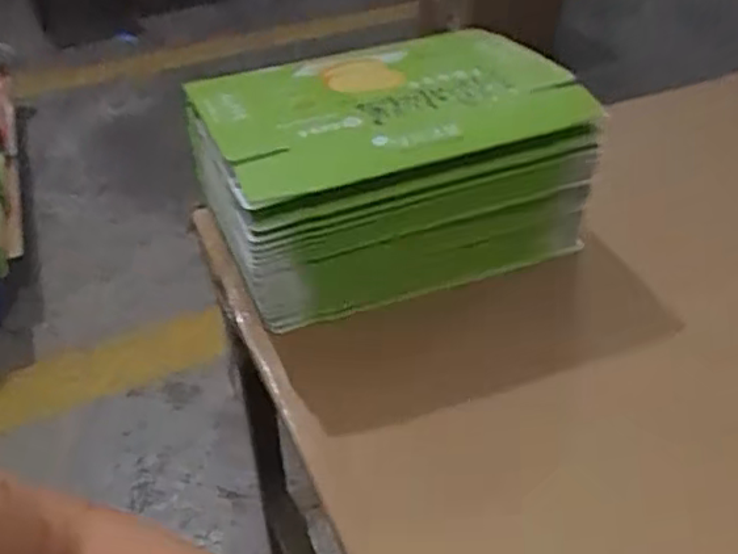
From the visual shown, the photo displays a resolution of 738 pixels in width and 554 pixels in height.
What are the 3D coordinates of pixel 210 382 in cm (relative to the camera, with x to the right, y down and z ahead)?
(-29.3, 19.6, 136.7)

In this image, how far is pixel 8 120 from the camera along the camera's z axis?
5.161ft

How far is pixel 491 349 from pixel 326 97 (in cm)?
30.5

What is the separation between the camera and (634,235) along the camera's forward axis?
2.164 feet

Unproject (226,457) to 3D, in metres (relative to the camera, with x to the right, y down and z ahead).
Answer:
(-0.245, 0.310, 1.266)

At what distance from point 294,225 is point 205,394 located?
0.90 m

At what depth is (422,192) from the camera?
0.54m

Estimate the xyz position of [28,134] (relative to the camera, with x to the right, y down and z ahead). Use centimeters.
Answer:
(-85.9, -35.9, 185.9)

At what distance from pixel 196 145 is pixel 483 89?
0.790ft

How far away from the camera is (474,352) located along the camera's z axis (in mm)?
725

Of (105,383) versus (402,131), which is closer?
(402,131)

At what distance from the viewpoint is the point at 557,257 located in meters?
0.65

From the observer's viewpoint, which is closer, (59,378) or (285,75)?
(285,75)

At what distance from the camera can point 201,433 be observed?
129.2cm

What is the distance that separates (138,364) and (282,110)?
1.07 m

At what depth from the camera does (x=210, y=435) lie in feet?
4.24

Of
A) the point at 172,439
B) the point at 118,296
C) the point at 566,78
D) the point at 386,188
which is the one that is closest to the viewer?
the point at 386,188

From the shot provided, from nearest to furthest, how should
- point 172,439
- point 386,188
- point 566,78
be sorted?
1. point 386,188
2. point 566,78
3. point 172,439

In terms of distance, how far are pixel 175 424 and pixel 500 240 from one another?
0.88 metres

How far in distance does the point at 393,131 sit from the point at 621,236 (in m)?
0.25

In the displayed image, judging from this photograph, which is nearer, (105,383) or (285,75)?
(285,75)

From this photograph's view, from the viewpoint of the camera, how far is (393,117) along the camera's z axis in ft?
1.76

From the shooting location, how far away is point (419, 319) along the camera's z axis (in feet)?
2.18
